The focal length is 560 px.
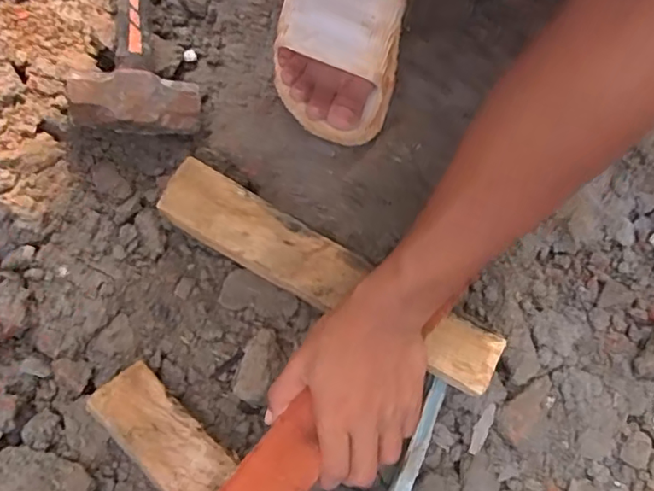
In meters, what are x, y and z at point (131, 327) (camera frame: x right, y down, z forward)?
(-0.182, 0.078, 0.531)

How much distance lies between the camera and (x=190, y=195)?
0.51 metres

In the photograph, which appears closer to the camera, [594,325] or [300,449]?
[300,449]

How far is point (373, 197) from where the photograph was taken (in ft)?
1.79

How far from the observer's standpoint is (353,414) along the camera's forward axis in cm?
39.2

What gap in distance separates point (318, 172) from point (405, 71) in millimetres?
138

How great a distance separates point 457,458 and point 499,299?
156 millimetres

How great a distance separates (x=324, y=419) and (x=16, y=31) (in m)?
0.45

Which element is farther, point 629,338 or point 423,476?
point 629,338

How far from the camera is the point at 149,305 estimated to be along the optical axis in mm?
533

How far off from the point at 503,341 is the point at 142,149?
38.0 centimetres

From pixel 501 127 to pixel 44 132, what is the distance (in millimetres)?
406

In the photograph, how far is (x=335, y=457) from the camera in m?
0.40

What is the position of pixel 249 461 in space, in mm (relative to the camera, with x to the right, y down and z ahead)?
(-56, 158, 405)

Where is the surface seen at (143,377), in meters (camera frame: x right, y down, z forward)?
(-0.161, 0.117, 0.495)

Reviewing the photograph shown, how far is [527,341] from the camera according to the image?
1.695 ft

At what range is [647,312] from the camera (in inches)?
22.06

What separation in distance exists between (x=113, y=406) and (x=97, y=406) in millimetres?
13

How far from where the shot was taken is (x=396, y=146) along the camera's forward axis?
56.3cm

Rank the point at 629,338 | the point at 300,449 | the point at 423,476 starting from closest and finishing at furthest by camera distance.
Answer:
the point at 300,449 < the point at 423,476 < the point at 629,338

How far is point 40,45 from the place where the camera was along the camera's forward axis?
0.54 metres

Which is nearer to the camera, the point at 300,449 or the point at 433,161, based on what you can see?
the point at 300,449

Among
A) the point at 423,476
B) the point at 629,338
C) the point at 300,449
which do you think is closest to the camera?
the point at 300,449
